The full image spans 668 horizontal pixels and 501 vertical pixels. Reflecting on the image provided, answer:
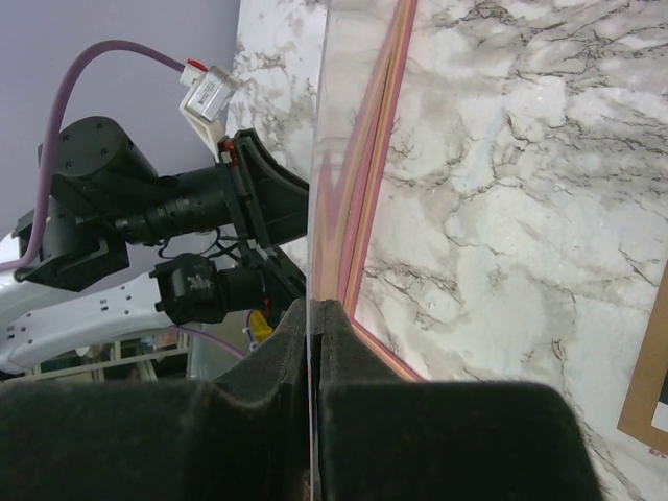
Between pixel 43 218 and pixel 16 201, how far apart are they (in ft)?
1.390

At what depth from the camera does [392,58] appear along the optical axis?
0.360 m

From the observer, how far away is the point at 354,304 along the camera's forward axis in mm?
435

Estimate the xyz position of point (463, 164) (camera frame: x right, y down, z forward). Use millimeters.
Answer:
(96, -67, 309)

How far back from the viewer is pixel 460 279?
31.9 centimetres

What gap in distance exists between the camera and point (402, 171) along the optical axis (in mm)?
364

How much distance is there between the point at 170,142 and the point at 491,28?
59.6cm

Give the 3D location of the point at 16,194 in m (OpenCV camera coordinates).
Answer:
(-0.505, -0.091, 0.637)

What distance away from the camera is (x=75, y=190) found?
0.312 metres

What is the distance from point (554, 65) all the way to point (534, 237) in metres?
0.107

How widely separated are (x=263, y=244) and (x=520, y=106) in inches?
9.34

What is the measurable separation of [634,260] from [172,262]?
0.486 meters

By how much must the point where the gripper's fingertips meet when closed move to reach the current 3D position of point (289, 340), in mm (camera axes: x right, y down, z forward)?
(-5, 2, -50)

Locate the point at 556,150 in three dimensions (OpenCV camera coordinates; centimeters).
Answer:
(13.6, -6.3, 25.2)

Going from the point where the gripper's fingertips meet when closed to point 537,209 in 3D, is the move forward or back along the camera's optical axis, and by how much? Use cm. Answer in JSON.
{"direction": "forward", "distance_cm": 11.6}

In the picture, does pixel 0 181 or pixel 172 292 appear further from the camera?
pixel 0 181

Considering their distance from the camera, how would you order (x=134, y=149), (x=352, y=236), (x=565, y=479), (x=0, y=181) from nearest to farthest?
(x=565, y=479)
(x=134, y=149)
(x=352, y=236)
(x=0, y=181)

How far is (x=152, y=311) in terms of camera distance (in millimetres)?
498

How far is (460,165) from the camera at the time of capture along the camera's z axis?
31.1 centimetres

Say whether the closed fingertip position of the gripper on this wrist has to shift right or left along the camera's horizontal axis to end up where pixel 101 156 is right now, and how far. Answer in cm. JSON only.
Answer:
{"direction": "left", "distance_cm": 16.8}

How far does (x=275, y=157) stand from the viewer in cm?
56.4

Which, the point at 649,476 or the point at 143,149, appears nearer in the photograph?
the point at 649,476

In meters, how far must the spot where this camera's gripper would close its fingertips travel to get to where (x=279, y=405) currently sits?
0.094

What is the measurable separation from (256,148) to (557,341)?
0.920 ft

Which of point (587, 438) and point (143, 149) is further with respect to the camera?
point (143, 149)

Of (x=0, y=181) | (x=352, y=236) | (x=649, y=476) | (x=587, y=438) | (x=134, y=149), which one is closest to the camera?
(x=649, y=476)

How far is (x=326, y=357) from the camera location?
8.9cm
